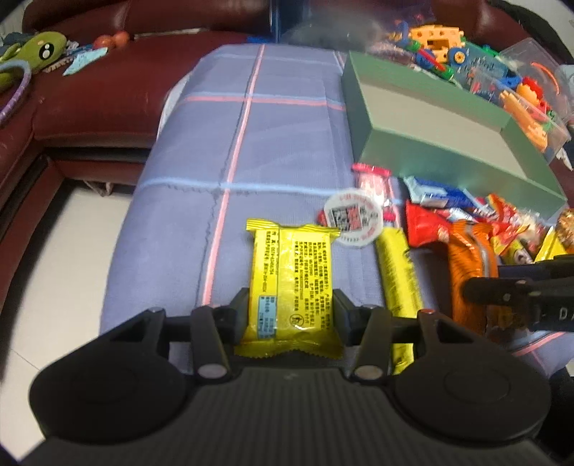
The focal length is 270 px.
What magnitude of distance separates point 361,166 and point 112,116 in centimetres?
55.1

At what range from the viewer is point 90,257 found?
0.666m

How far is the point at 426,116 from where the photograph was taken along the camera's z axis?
0.371 metres

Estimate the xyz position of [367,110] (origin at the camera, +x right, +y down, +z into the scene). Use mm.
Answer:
(79, -122, 243)

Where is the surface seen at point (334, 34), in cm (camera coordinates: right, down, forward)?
(10.3, -44.8, 48.4)

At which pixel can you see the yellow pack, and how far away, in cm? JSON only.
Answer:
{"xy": [292, 283], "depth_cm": 15.3}

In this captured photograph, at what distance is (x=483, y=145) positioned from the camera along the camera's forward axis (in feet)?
1.193

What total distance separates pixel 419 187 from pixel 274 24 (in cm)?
68.9

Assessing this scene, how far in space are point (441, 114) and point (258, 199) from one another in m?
0.386

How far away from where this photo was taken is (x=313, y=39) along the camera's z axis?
0.503 m

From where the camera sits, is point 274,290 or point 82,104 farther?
point 82,104

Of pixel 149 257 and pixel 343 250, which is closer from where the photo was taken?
pixel 149 257

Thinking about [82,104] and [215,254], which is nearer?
[215,254]

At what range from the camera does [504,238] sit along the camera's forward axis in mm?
214

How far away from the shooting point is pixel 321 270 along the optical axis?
0.158 metres

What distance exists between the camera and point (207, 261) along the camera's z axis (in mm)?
194

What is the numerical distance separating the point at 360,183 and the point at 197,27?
0.958 meters

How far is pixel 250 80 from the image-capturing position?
0.362 m
